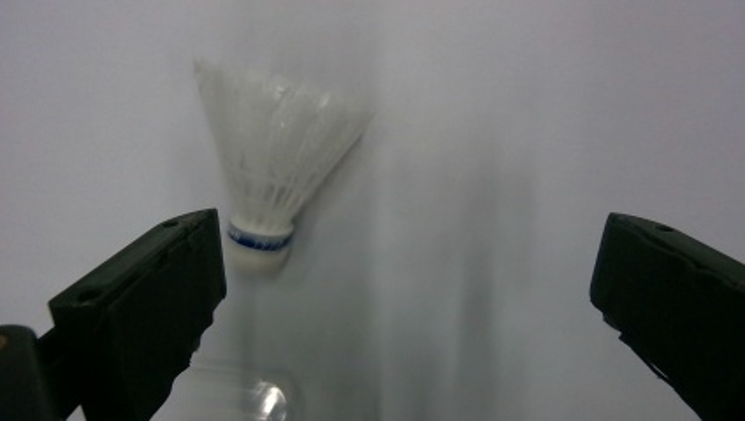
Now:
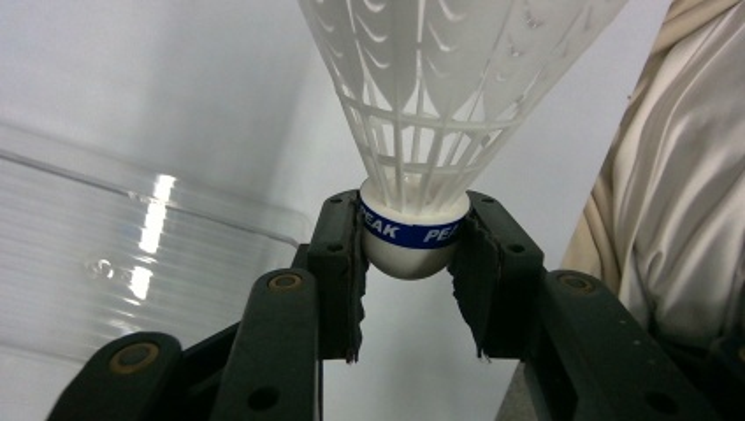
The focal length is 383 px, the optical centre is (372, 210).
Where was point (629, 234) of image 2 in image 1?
out of view
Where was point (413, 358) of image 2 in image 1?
out of view
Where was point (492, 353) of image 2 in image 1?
on the gripper
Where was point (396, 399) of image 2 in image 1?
out of view
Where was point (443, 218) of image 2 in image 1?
moved
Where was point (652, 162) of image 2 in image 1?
out of view
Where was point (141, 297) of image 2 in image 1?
out of view
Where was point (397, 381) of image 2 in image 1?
out of view
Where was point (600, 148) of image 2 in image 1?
out of view
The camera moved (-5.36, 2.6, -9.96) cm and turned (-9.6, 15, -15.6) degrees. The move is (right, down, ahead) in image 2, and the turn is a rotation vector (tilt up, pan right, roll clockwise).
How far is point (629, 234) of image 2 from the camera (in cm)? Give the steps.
Same point in image 1: out of view, so can't triangulate
Depth ≈ 31.8 cm
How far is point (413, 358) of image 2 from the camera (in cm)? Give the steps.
Same point in image 1: out of view, so can't triangulate
Depth ≈ 29.4 cm
